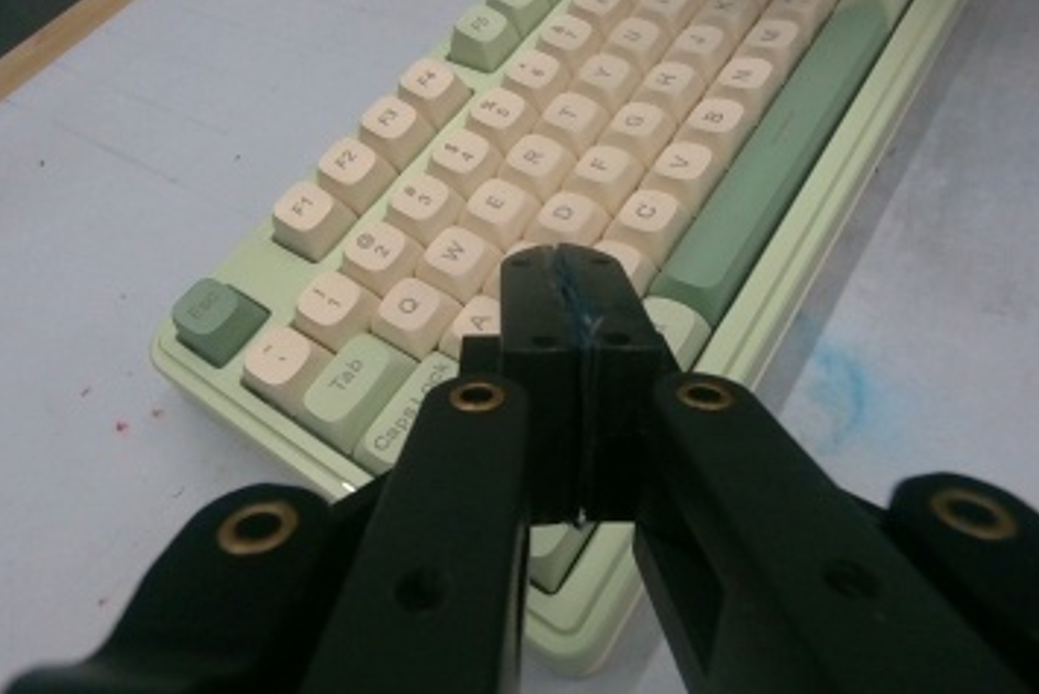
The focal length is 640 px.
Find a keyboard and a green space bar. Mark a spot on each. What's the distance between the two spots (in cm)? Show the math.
Keyboard: at (657, 127), depth ≈ 17.6 cm
Green space bar: at (700, 279), depth ≈ 14.8 cm
Offset in the image plane ≈ 4.5 cm
Depth offset = 17.6 - 14.8 = 2.8 cm
Distance = √(offset in the image plane² + depth offset²) = √(4.5² + 2.8²) = 5.3 cm
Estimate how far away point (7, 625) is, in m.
0.169
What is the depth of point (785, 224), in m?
0.159
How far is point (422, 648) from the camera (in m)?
0.046
